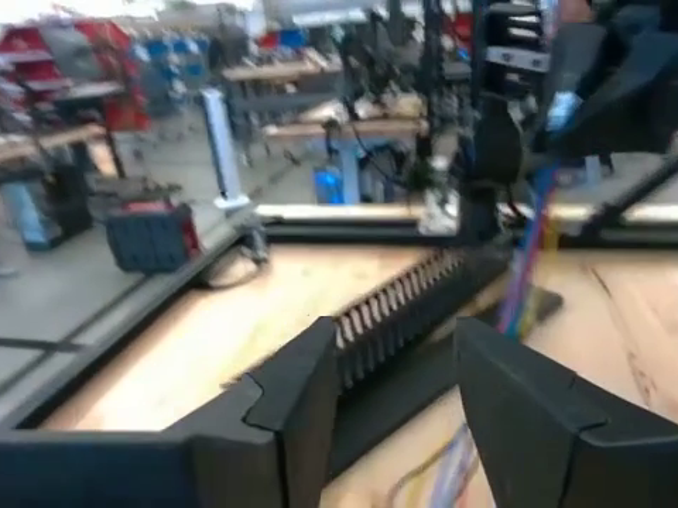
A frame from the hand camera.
Q: How much farther off is the point at (362, 442) than the point at (634, 59) (meters)?
A: 0.13m.
Q: What distance is the point at (31, 61) from the camera at (meters)?
A: 3.91m.
Q: What's the distance to the point at (47, 280) from the camera position (meters)?
A: 3.02m.
Q: What's the spatial distance between the point at (47, 280) and the point at (634, 59) (meters)?
A: 3.48m.
Q: Depth reading at the point at (30, 93) (meters)?
A: 3.83m.
